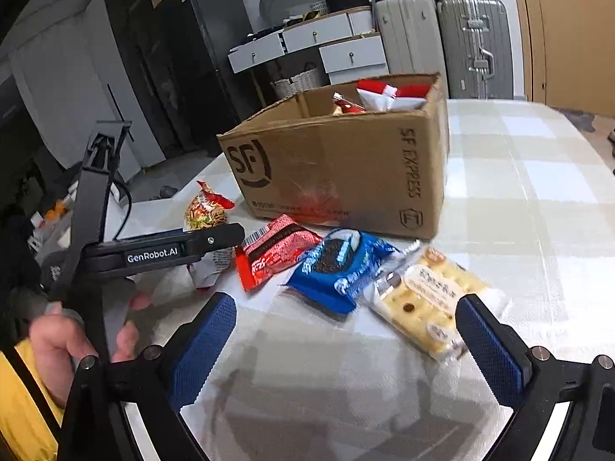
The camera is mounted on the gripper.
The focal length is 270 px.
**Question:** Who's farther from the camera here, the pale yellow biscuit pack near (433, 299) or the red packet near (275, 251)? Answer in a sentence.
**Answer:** For the pale yellow biscuit pack near (433, 299) versus the red packet near (275, 251), the deeper object is the red packet.

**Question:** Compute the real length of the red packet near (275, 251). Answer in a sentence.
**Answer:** In real life, the red packet near (275, 251) is about 0.070 m long.

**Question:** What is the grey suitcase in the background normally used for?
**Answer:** It is used for carrying clothes and belongings when travelling.

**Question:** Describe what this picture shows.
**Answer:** A hand-held gripper is over a checked tablecloth with several wrapped snacks lying in front of an open cardboard box, with drawers and suitcases behind.

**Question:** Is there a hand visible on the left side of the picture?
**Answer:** Yes, there is.

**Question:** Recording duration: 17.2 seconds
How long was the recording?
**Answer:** 17.2 seconds

